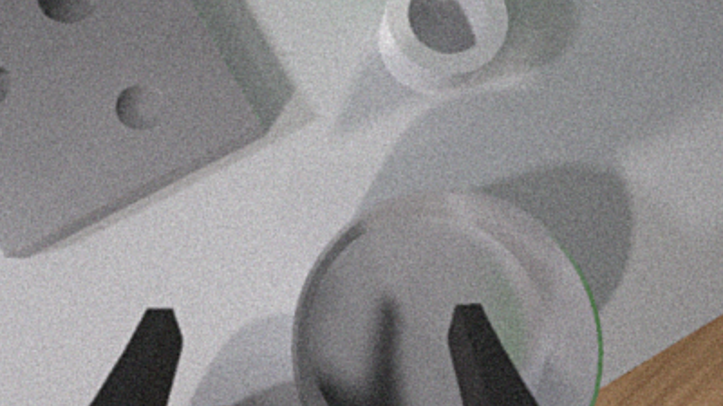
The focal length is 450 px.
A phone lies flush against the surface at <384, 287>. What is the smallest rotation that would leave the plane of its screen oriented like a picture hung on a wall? 90°.
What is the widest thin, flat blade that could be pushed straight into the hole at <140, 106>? 0.019 m.
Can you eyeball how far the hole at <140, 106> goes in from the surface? 0.004 m.
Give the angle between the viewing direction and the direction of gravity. 13°.
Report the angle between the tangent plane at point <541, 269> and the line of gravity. 10°.
